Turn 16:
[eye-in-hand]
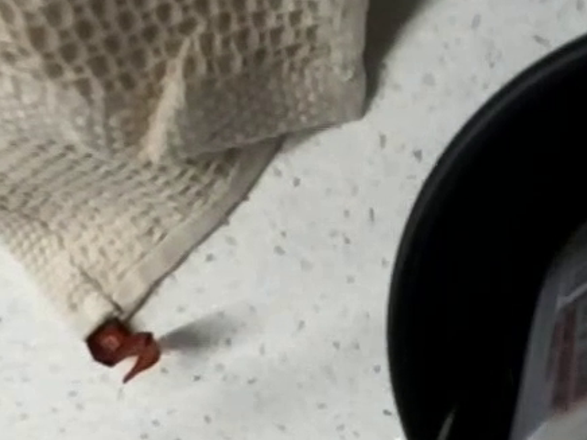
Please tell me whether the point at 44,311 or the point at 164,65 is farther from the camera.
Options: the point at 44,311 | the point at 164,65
the point at 44,311
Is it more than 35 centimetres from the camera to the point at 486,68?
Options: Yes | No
No
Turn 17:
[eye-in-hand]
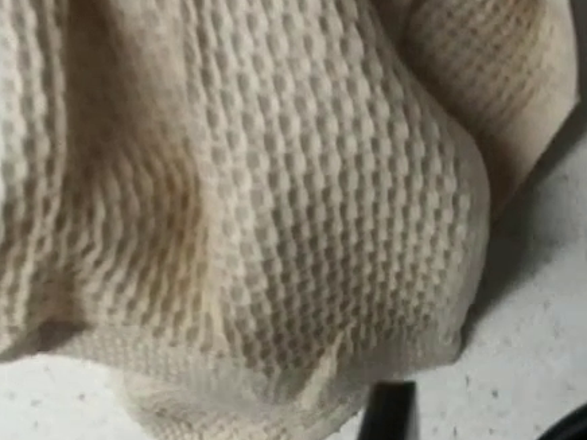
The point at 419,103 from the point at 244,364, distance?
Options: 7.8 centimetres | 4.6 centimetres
7.8 centimetres
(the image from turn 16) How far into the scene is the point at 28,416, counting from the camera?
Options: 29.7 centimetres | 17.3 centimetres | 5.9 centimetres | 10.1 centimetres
29.7 centimetres
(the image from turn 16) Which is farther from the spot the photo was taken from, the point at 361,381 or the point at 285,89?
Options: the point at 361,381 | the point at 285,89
the point at 361,381
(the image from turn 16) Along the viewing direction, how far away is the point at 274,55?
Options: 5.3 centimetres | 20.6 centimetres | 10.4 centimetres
20.6 centimetres
